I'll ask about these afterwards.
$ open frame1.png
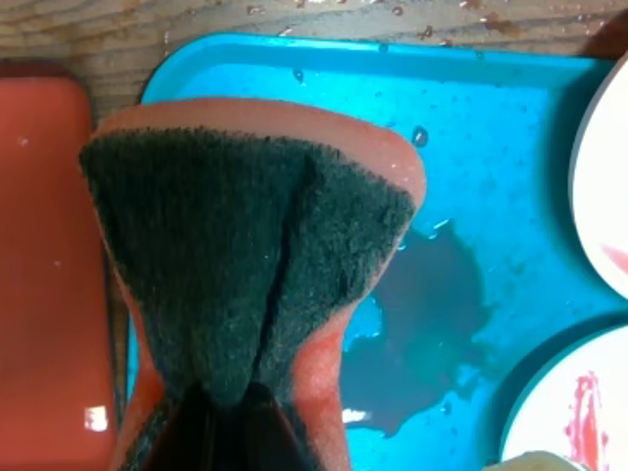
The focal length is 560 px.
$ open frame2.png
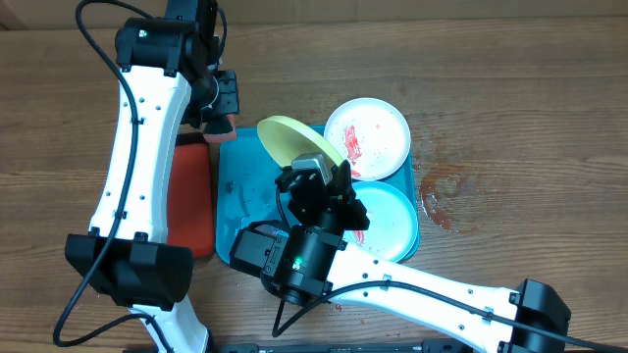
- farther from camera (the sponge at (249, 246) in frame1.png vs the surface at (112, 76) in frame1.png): the surface at (112, 76) in frame1.png
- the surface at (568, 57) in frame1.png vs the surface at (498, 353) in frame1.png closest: the surface at (568, 57) in frame1.png
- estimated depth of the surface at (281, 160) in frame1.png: 8.2cm
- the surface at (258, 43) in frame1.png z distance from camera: 28.5cm
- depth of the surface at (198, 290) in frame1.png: 8.4cm
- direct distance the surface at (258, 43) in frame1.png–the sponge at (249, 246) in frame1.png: 22.7cm
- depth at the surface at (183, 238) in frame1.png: 8.2cm
